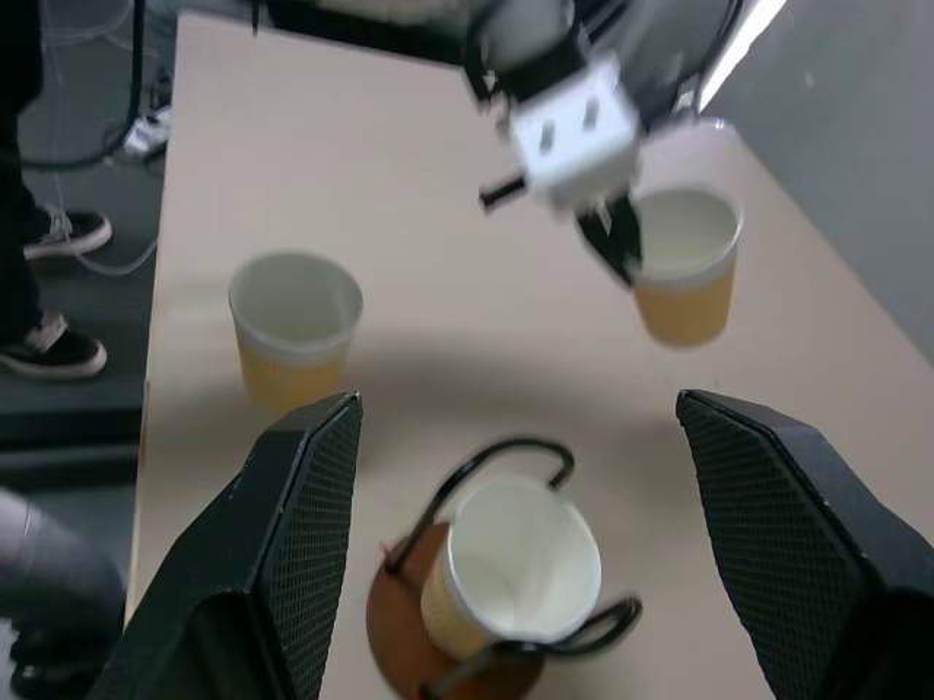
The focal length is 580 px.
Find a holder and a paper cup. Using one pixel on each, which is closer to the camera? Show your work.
Holder: pixel (419, 671), depth ≈ 29.3 cm
Paper cup: pixel (296, 302), depth ≈ 34.9 cm
Depths: 29.3 < 34.9
Answer: holder
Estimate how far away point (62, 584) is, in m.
0.486
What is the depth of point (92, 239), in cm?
127.5
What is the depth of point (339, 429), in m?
0.089
